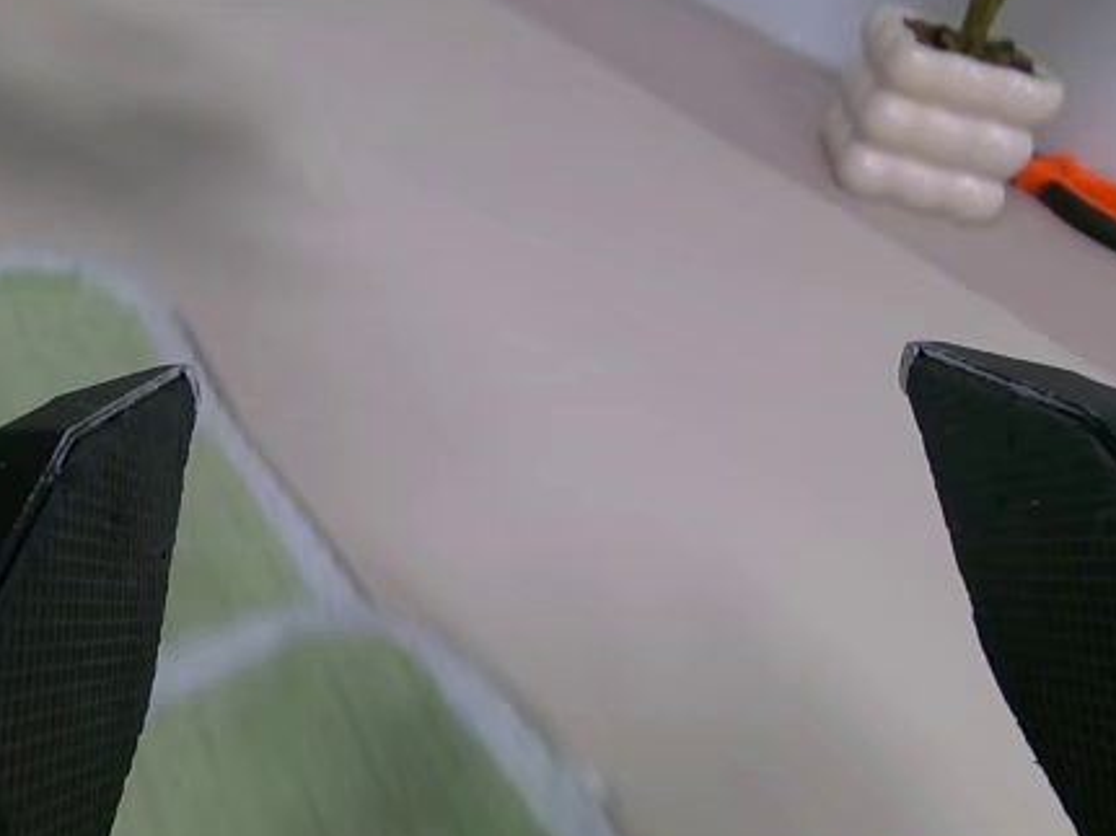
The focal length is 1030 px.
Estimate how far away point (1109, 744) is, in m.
0.070
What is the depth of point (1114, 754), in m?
0.070
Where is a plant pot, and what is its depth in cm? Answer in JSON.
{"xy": [930, 125], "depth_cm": 49.7}
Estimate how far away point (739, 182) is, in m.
0.499
